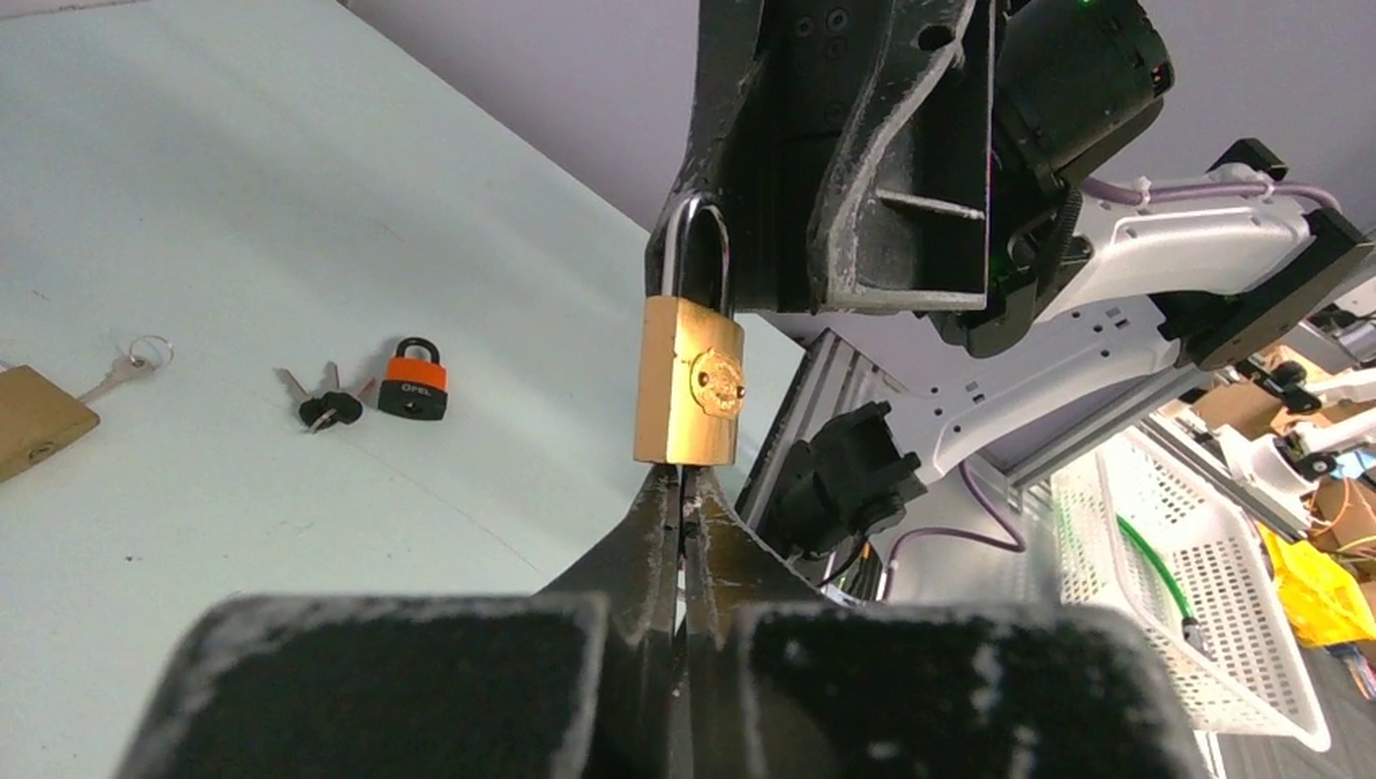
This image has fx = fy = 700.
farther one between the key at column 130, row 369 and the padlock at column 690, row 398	the key
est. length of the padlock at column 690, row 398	2.3in
